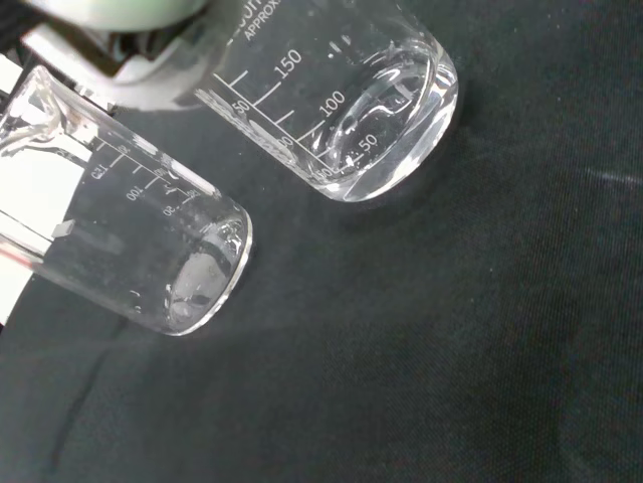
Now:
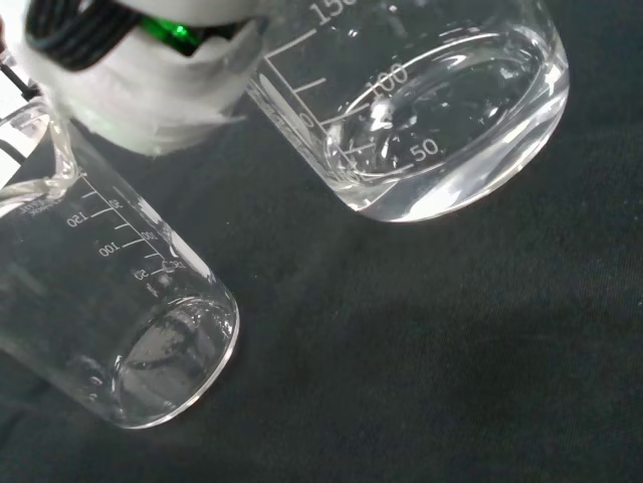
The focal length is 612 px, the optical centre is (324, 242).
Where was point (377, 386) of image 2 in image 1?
[354, 244]
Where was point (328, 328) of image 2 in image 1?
[318, 213]
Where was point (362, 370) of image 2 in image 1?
[343, 236]
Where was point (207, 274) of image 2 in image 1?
[213, 191]
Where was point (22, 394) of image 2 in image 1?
[106, 337]
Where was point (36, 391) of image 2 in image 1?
[115, 331]
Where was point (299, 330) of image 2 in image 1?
[297, 222]
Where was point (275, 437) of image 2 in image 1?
[283, 306]
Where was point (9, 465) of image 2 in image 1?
[101, 389]
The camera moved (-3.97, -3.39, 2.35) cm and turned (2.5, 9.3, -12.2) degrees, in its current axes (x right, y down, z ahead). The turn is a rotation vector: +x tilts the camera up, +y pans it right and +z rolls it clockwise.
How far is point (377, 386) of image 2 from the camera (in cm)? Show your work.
Match in image 1: (354, 244)
Lens distortion: small
Without the rotation = (354, 244) rotated by (-2.5, -9.3, 12.2) degrees = (251, 266)
Parallax in x = 251 - 377 = -126 px
Pixels from centre = 251 - 324 = -73 px
Depth = (focal length · move right - pixels from centre · move ahead) / parallax = (612 · (-3.97) - (-73) · 2.35) / (-126) = (-2429.64 - (-171.55)) / (-126) = -2258.09 / (-126) = 17.9 cm
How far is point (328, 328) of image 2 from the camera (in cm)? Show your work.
Match in image 1: (318, 213)
Lens distortion: small
Without the rotation = (318, 213) rotated by (-2.5, -9.3, 12.2) degrees = (222, 228)
Parallax in x = 222 - 328 = -106 px
Pixels from centre = 222 - 324 = -102 px
Depth = (focal length · move right - pixels from centre · move ahead) / parallax = (612 · (-3.97) - (-102) · 2.35) / (-106) = (-2429.64 - (-239.7)) / (-106) = -2189.94 / (-106) = 20.7 cm
